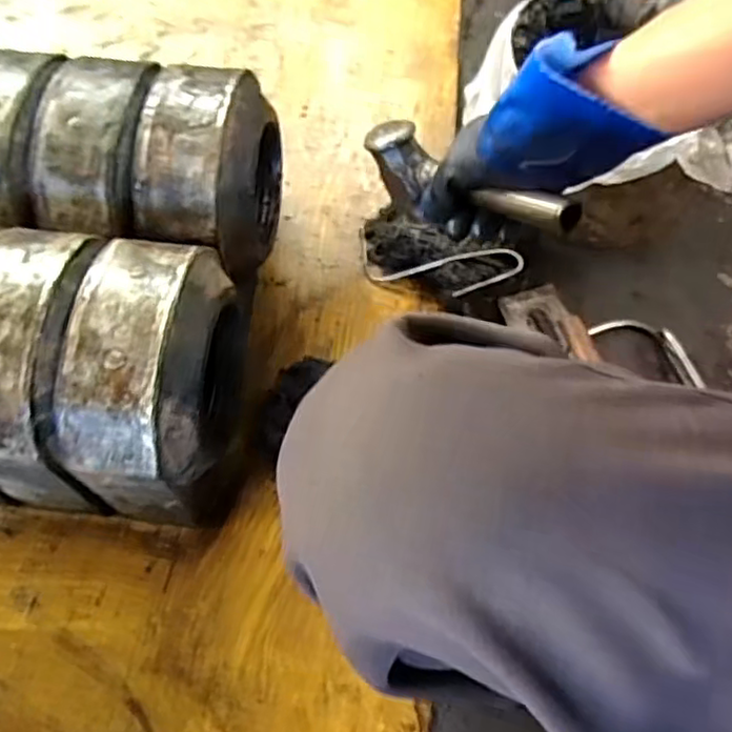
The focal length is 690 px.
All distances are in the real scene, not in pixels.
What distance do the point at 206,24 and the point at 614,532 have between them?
1123 millimetres

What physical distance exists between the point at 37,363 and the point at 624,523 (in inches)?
18.31

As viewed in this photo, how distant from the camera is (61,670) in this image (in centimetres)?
64.4

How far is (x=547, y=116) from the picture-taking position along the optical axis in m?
0.443

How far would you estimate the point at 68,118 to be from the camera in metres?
0.652

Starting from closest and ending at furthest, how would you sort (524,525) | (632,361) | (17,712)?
(524,525), (17,712), (632,361)

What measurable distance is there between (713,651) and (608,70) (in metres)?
0.336

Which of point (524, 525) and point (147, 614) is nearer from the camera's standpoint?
point (524, 525)

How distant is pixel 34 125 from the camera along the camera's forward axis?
0.651 meters

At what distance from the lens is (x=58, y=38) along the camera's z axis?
3.593 feet

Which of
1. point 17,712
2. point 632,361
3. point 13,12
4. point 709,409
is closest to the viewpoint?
point 709,409

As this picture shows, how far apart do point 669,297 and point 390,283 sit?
0.354 metres

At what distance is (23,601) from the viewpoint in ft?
2.208

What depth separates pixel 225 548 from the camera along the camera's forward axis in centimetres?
70.2

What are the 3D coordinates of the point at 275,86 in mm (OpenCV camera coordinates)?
(-137, -419, 1029)

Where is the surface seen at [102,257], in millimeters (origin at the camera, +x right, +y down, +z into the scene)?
(-223, -92, 581)

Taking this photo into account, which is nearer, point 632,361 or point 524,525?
point 524,525

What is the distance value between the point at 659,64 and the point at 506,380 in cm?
26.9

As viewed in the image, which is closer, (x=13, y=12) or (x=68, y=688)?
(x=68, y=688)

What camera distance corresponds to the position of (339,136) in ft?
3.201

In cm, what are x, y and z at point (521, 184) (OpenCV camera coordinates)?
(11.5, -13.4, 50.6)

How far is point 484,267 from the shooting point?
80.4cm

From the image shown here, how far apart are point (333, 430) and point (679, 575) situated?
0.125 metres
